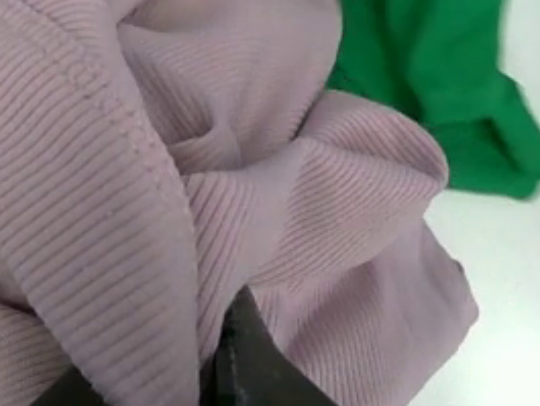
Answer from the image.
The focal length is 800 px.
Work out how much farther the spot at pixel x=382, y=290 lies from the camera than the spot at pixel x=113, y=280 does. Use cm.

9.4 cm.

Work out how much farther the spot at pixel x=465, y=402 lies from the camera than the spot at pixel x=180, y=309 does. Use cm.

37.2 cm.

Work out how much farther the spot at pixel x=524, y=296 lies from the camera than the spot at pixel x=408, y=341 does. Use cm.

30.2 cm.

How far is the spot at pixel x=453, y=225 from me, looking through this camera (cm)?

49.3 cm.

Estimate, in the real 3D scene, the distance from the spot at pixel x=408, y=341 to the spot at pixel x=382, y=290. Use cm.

1.4 cm.

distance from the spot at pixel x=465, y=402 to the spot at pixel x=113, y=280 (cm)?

41.2 cm.

